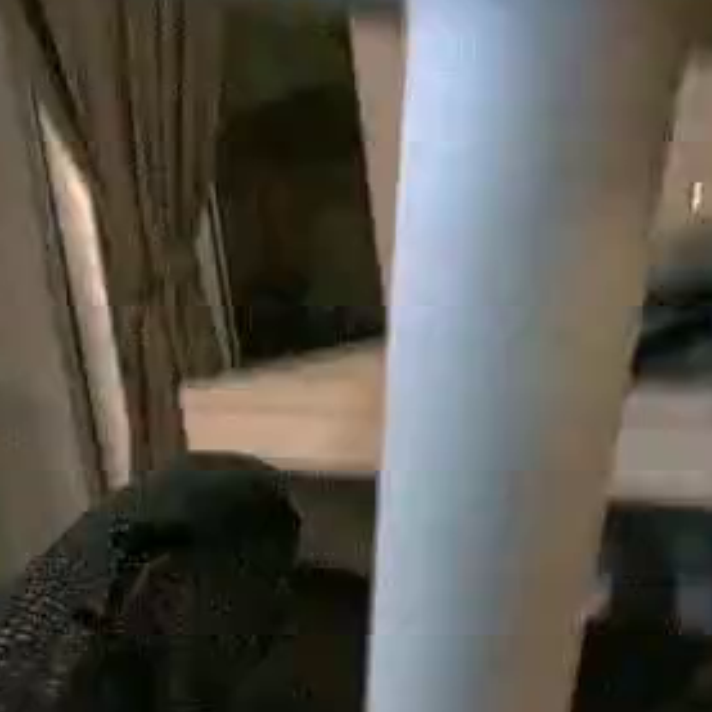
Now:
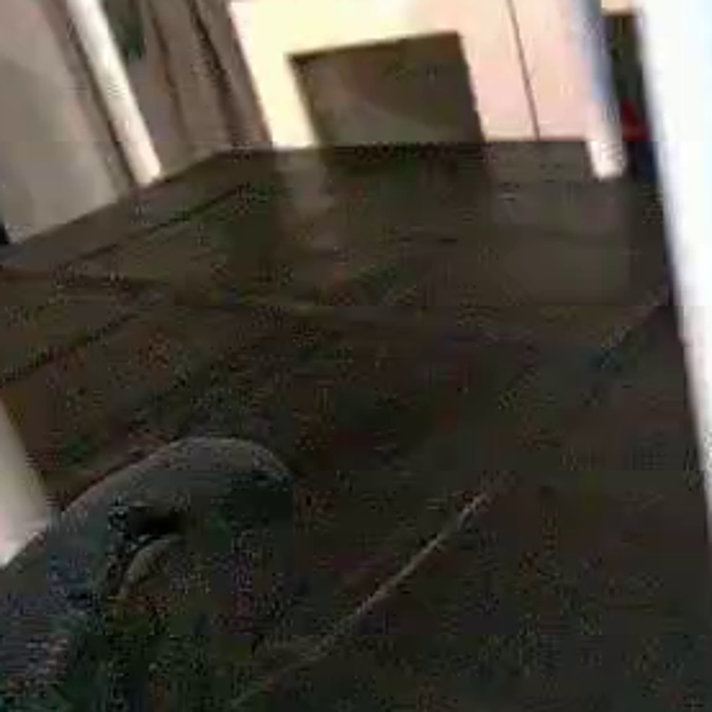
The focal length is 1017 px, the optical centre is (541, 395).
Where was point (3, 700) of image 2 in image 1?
on the gripper
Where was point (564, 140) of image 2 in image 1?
hidden
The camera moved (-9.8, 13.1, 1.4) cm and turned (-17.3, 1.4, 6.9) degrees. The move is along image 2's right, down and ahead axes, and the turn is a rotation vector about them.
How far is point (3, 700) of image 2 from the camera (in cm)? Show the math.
Match in image 1: it moves with the camera, so can't triangulate
Estimated depth ≈ 6.3 cm
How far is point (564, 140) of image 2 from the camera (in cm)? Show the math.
Match in image 1: hidden, so can't triangulate
Estimated depth ≈ 91.1 cm
